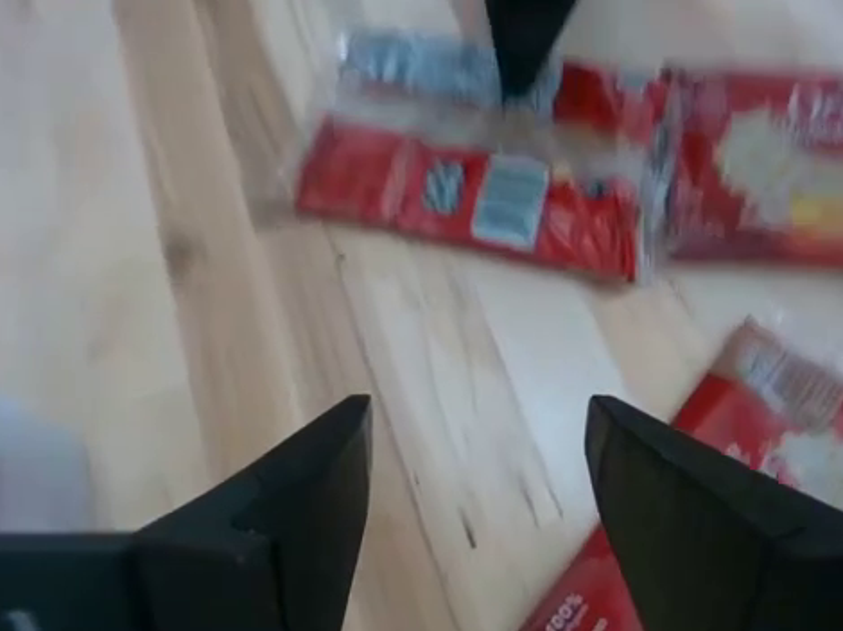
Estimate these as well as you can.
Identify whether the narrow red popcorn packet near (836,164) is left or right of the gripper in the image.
Going by the photo, right.

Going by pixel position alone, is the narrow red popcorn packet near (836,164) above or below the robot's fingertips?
In the picture, the narrow red popcorn packet near (836,164) is above the robot's fingertips.

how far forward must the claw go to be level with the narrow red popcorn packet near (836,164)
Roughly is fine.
7 inches forward.

